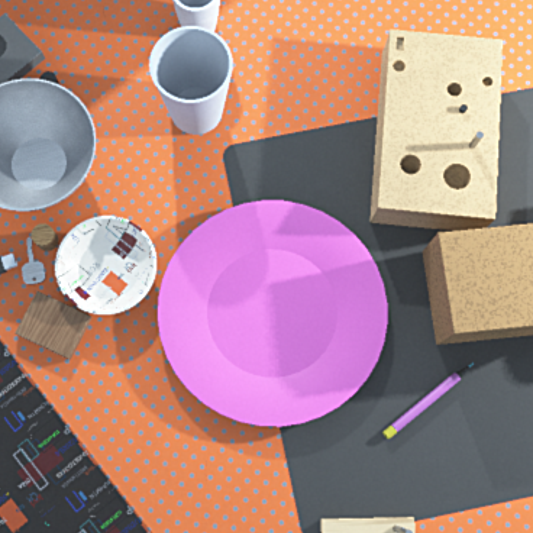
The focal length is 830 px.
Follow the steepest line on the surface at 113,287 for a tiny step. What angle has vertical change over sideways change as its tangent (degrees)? 0 degrees.
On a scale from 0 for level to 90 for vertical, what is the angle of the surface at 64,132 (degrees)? 47 degrees.
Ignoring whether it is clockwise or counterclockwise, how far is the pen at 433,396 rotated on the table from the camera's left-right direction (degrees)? 39 degrees.
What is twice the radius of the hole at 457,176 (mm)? 29 mm.
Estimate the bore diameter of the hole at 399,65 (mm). 14 mm.
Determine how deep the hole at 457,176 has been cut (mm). 28 mm.
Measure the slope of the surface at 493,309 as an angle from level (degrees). 0 degrees.
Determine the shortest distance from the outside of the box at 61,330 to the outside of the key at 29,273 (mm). 11 mm.
